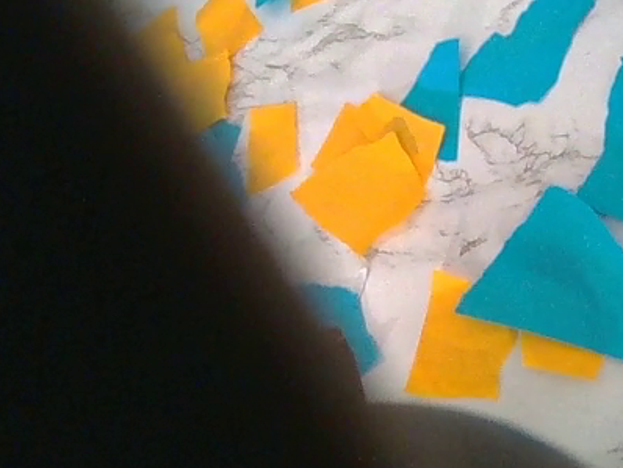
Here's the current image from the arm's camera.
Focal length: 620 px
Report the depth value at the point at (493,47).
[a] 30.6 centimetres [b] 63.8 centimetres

[a] 30.6 centimetres

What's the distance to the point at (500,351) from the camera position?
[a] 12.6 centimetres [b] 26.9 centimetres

[b] 26.9 centimetres

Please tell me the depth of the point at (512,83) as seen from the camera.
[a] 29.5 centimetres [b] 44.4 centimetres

[a] 29.5 centimetres

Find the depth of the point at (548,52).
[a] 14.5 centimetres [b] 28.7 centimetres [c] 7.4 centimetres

[b] 28.7 centimetres

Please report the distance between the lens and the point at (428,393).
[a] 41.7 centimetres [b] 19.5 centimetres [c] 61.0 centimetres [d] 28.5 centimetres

[d] 28.5 centimetres

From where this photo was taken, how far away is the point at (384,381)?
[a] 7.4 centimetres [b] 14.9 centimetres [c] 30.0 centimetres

[c] 30.0 centimetres

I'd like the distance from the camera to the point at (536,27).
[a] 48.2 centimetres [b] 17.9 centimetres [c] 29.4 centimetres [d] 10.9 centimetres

[c] 29.4 centimetres

